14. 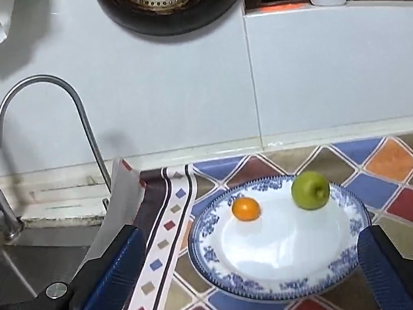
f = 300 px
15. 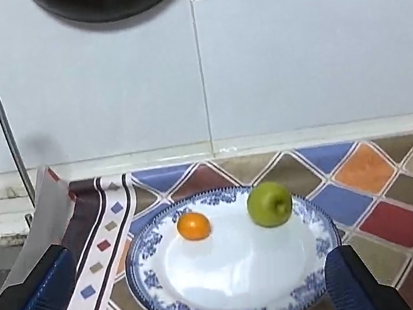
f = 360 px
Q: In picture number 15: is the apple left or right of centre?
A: right
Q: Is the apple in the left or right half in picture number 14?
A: right
